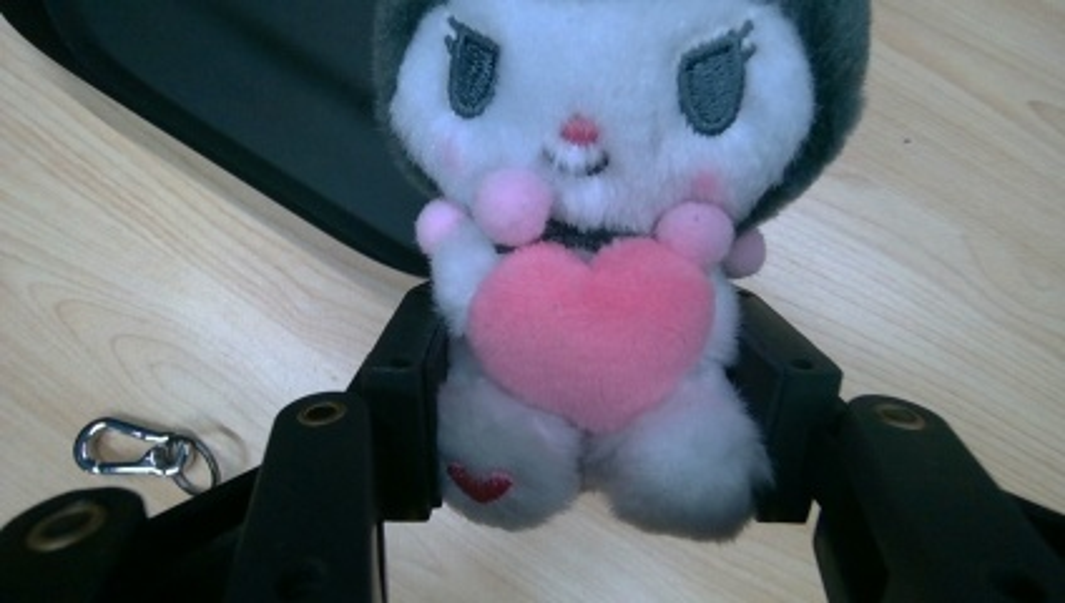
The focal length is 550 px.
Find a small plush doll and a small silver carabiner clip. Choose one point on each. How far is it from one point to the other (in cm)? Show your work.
Small plush doll: pixel (616, 126), depth ~ 7.7 cm
Small silver carabiner clip: pixel (174, 448), depth ~ 22.7 cm
Gap in the image plane ~ 18.3 cm
Depth gap = 22.7 - 7.7 = 15.0 cm
Straight-line distance = sqrt(gap in the image plane**2 + depth gap**2) = sqrt(18.3**2 + 15.0**2) = 23.7 cm
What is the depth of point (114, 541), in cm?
5.2
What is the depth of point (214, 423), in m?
0.232
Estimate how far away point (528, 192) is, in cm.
7.9
